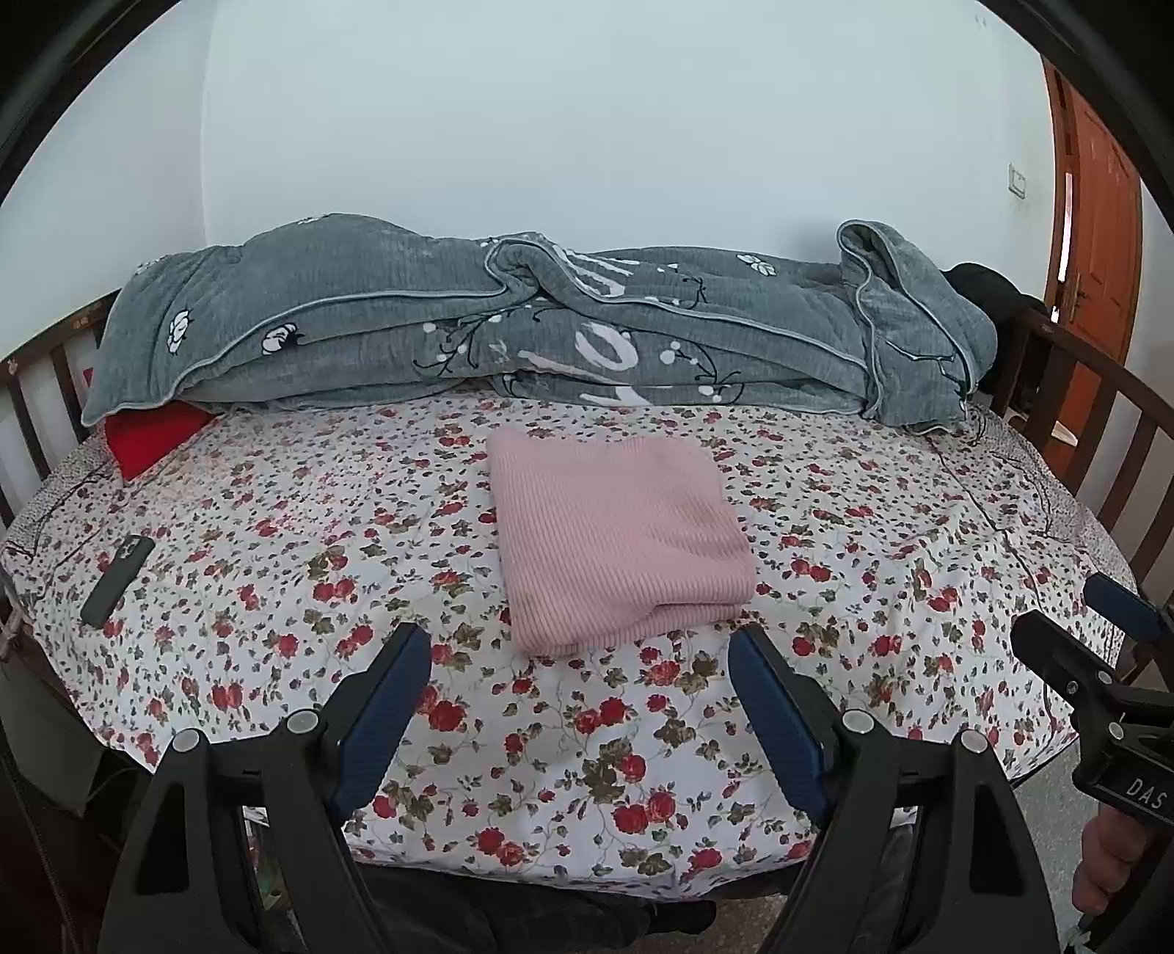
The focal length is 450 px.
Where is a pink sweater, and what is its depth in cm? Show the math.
Position in the image: (620, 538)
Edges: (498, 546), (735, 513)
Size in the image = √((735 − 498)² + (546 − 513)²) = 239 px
Physical size ≈ 19.1 cm
Distance = focal length × physical size ÷ size in the image = 450 × 19.1 ÷ 239 = 36.0 cm
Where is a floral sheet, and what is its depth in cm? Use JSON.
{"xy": [844, 514], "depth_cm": 44.2}
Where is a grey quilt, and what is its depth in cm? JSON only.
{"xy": [513, 323], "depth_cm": 61.3}
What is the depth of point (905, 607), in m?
0.309
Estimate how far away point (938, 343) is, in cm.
54.7
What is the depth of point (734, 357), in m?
0.637
